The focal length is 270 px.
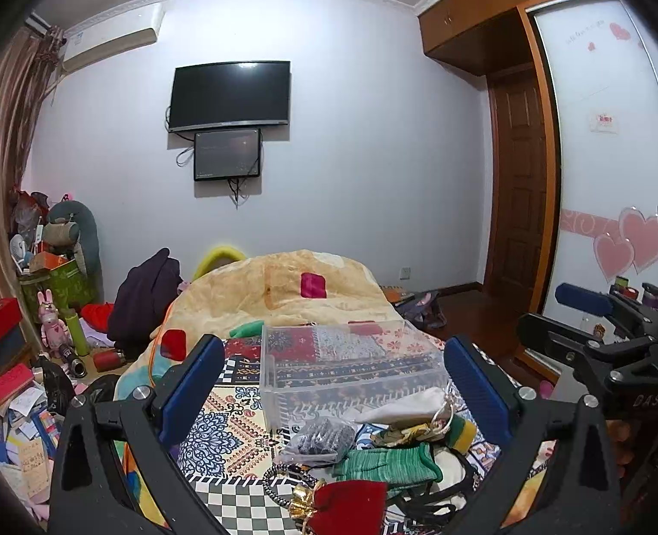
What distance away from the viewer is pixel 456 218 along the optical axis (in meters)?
1.972

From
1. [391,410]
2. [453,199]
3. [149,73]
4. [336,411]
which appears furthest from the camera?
[453,199]

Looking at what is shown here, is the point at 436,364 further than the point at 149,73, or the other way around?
the point at 149,73

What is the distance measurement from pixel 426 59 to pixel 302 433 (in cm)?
237.9

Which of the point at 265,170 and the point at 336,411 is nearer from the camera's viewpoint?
the point at 336,411

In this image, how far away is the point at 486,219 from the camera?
80.19 inches

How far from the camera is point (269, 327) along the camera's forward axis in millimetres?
411

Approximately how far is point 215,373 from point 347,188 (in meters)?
1.657

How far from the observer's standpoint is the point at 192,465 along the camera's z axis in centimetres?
20.5

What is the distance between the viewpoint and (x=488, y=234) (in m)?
2.049

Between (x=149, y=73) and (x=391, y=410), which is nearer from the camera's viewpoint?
(x=391, y=410)

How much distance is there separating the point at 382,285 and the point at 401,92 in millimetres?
1447

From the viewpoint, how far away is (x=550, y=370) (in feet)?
2.977

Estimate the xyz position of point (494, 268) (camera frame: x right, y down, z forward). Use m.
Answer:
(1.458, 0.015, 2.005)

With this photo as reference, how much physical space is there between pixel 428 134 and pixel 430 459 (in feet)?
6.626

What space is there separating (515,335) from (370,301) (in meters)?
1.311

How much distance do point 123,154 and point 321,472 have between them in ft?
5.973

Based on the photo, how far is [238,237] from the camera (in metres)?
1.539

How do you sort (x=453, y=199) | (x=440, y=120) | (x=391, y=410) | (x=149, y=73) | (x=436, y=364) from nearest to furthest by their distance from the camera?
1. (x=391, y=410)
2. (x=436, y=364)
3. (x=149, y=73)
4. (x=440, y=120)
5. (x=453, y=199)

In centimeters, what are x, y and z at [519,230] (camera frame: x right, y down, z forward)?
(150.2, -28.4, 168.3)

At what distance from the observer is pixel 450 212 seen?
193.7 centimetres

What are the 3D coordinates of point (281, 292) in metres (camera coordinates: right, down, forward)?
(-0.144, 0.078, 0.798)

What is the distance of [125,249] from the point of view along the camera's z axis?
1.320 m
